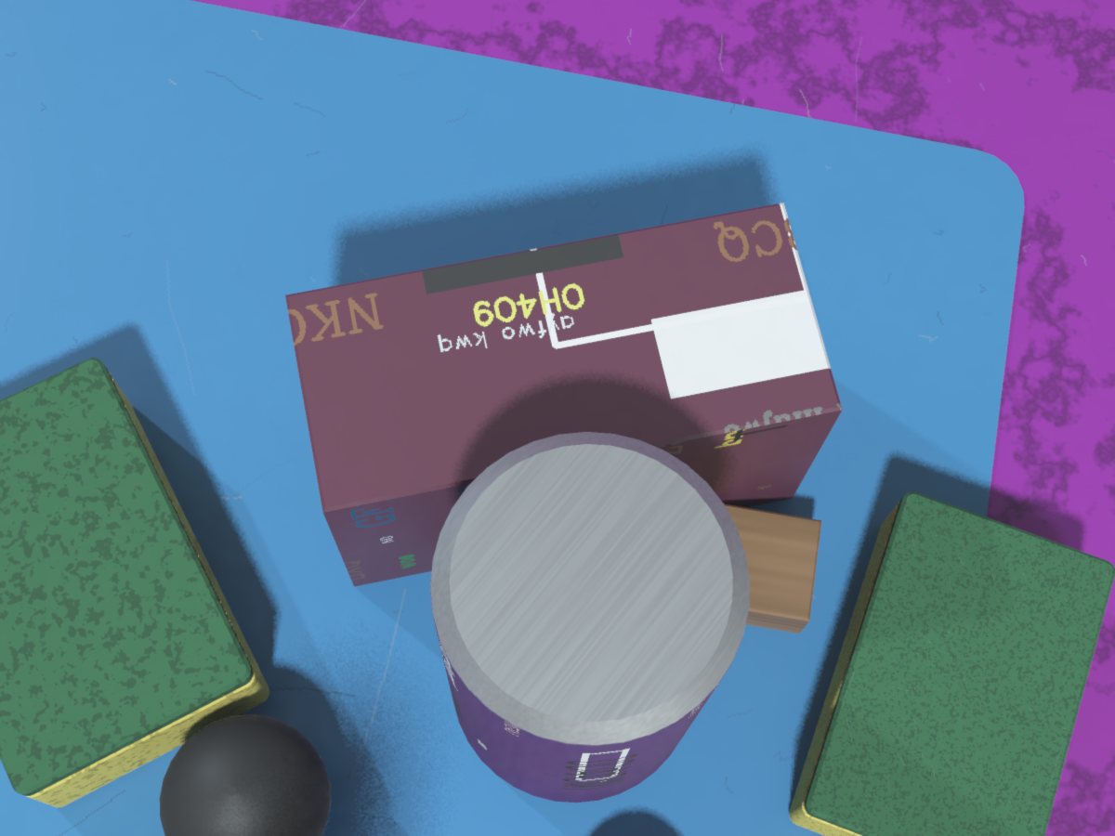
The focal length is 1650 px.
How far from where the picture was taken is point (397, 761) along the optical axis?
1.458 ft

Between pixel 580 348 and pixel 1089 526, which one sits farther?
pixel 1089 526

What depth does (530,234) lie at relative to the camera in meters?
0.495

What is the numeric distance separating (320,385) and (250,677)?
80 millimetres

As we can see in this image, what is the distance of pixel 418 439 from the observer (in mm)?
391

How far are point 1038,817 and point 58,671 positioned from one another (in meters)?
0.248

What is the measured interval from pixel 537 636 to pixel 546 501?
0.028 m

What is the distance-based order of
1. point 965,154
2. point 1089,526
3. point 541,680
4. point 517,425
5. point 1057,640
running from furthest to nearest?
point 965,154 > point 1089,526 > point 1057,640 > point 517,425 > point 541,680

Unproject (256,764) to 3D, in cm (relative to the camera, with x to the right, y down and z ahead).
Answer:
(-7.3, 8.5, 40.3)

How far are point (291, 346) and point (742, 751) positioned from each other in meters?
0.173

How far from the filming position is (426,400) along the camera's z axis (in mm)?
394

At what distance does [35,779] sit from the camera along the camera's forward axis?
40.6cm

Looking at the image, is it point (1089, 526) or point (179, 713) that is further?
point (1089, 526)

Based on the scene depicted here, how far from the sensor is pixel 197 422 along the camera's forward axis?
474 millimetres

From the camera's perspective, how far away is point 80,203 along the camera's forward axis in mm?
495

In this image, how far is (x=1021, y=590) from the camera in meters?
0.431

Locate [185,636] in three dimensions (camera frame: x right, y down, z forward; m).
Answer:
(-0.094, 0.055, 0.418)
